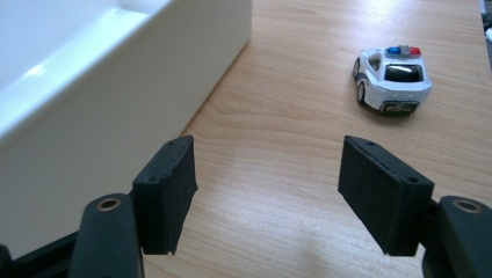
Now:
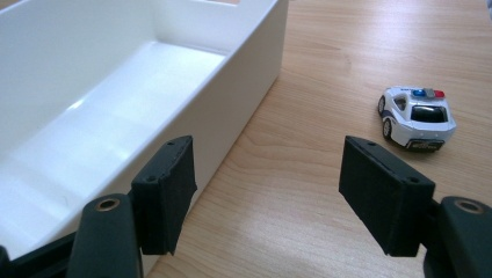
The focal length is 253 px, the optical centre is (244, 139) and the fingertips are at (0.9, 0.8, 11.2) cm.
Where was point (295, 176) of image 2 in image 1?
[262, 145]
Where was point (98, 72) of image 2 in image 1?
[52, 40]
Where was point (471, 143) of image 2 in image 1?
[448, 105]
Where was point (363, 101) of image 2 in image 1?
[338, 65]
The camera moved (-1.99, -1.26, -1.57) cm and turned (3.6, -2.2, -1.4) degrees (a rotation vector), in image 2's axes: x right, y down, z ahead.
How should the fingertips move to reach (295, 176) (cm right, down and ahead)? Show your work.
In image 1: (262, 145)
Lens distortion: small
Without the rotation = (262, 145) rotated by (-3.6, 2.2, 1.4) degrees = (272, 162)
Shift in x = 272 - 295 = -23 px
Pixels from centre = 272 - 244 = 28 px
Depth = (focal length * move right - pixels from centre * move ahead) / shift = (253 * (-1.99) - 28 * (-1.57)) / (-23) = (-503.47 - (-43.96)) / (-23) = -459.51 / (-23) = 20.0 cm
Right of the camera = (x - centre x) * depth / focal length = (295 - 244) * 20.0 / 253 = 4.0 cm
Down from the camera = (y - centre y) * depth / focal length = (176 - 139) * 20.0 / 253 = 2.9 cm
From the fingertips = (right, down, depth) - fingertips = (4.0, 2.9, 20.0) - (0.9, 0.8, 11.2) = (3.1, 2.1, 8.8) cm
Would the fingertips close on that exact spot? no
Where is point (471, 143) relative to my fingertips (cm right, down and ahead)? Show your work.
In image 1: (448, 105)
Lens distortion: small
Without the rotation = (448, 105) rotated by (-3.6, 2.2, 1.4) degrees = (464, 125)
Shift in y = 125 - 143 = -18 px
Pixels from centre = 125 - 139 = -14 px
Depth = (focal length * move down - pixels from centre * move ahead) / shift = (253 * (-1.26) - (-14) * (-1.57)) / (-18) = (-318.78 - 21.98) / (-18) = -340.76 / (-18) = 18.9 cm
Right of the camera = (x - centre x) * depth / focal length = (471 - 244) * 18.9 / 253 = 17.0 cm
Down from the camera = (y - centre y) * depth / focal length = (143 - 139) * 18.9 / 253 = 0.3 cm
From the fingertips = (right, down, depth) - fingertips = (17.0, 0.3, 18.9) - (0.9, 0.8, 11.2) = (16.1, -0.5, 7.7) cm
Would the fingertips close on that exact spot? no
